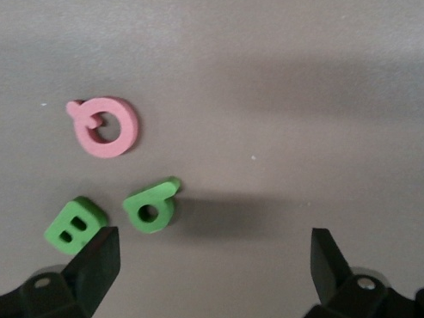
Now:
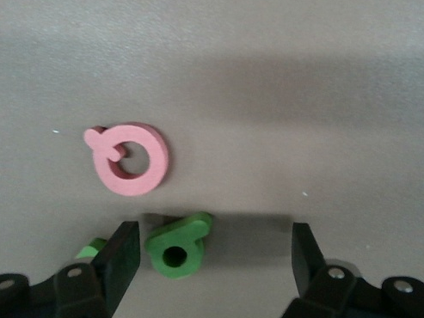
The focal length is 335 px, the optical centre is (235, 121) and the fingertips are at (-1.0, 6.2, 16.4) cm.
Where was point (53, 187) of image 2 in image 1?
[42, 152]
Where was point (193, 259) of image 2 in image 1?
[164, 215]
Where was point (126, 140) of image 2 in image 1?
[102, 110]
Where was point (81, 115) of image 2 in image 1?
[65, 90]
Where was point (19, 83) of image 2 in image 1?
[12, 64]
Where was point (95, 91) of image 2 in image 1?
[76, 70]
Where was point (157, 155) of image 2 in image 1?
[127, 124]
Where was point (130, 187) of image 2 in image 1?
[105, 151]
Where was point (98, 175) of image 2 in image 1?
[78, 141]
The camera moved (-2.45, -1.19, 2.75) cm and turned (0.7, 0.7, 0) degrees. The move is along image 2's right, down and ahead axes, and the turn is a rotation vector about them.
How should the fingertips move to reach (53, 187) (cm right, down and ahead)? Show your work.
Same point in image 1: (42, 152)
Lens distortion: small
Corrected for the turn = (42, 152) rotated by (-0.7, -0.7, 0) degrees = (36, 156)
Parallax in y = 156 − 187 = -31 px
Pixels from centre = 156 − 121 = 35 px
Depth = (focal length × move down − pixels from centre × move ahead) / parallax = (335 × (-1.19) − 35 × 2.75) / (-31) = (-398.65 − 96.25) / (-31) = -494.9 / (-31) = 16.0 cm
Right of the camera = (x − centre x) × depth / focal length = (53 − 235) × 16.0 / 335 = -8.7 cm
Down from the camera = (y − centre y) × depth / focal length = (187 − 121) × 16.0 / 335 = 3.2 cm
Offset = (right, down, depth) − fingertips = (-8.7, 3.2, 16.0) − (-1.0, 6.2, 16.4) = (-7.7, -3.0, -0.4) cm
Would the fingertips close on that exact spot? no
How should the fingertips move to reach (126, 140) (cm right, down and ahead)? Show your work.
Same point in image 1: (102, 110)
Lens distortion: small
Corrected for the turn = (102, 110) rotated by (-0.7, -0.7, 0) degrees = (97, 114)
Parallax in x = 97 − 126 = -29 px
Pixels from centre = 97 − 235 = -138 px
Depth = (focal length × move right − pixels from centre × move ahead) / parallax = (335 × (-2.45) − (-138) × 2.75) / (-29) = (-820.75 − (-379.5)) / (-29) = -441.25 / (-29) = 15.2 cm
Right of the camera = (x − centre x) × depth / focal length = (126 − 235) × 15.2 / 335 = -4.9 cm
Down from the camera = (y − centre y) × depth / focal length = (140 − 121) × 15.2 / 335 = 0.9 cm
Offset = (right, down, depth) − fingertips = (-4.9, 0.9, 15.2) − (-1.0, 6.2, 16.4) = (-3.9, -5.3, -1.2) cm
Would the fingertips close on that exact spot? no
